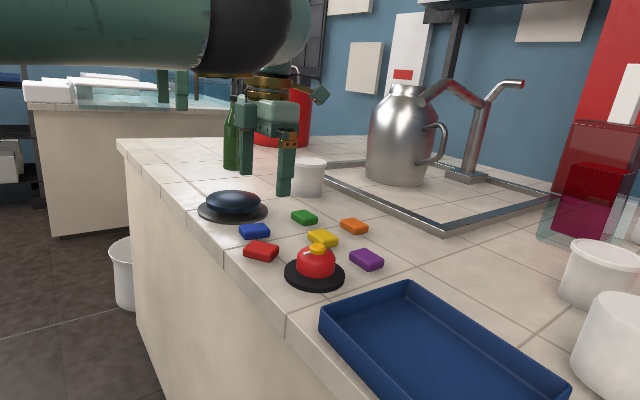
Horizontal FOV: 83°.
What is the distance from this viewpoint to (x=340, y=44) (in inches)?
114.29

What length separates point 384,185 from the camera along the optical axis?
111.5 cm

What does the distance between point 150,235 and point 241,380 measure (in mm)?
671

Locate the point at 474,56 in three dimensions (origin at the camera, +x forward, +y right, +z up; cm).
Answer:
(204.4, 88.0, 81.8)

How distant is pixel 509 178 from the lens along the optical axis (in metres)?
1.401

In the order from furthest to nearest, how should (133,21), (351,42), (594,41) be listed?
(351,42)
(594,41)
(133,21)

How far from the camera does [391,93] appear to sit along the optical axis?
3.564 feet

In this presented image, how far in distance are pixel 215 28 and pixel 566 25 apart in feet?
6.650

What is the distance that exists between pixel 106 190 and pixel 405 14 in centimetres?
226.3

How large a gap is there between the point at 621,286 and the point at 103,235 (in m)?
2.744

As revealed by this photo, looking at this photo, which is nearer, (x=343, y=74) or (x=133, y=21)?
(x=133, y=21)

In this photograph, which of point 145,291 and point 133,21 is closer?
point 133,21

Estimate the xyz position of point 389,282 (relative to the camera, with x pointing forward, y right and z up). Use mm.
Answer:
(570, 110, -131)

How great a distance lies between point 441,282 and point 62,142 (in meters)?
2.387

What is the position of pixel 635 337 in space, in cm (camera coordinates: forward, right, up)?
(35.4, 31.1, -13.6)

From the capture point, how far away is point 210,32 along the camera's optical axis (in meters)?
0.200

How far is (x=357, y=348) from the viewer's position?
375 mm

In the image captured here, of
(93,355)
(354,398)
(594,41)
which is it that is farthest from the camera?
(594,41)

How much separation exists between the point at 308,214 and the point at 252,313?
24.5 centimetres

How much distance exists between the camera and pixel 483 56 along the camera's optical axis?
2004 millimetres

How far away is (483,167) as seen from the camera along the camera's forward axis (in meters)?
1.560

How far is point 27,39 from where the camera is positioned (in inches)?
6.19

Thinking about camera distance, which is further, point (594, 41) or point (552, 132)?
point (552, 132)
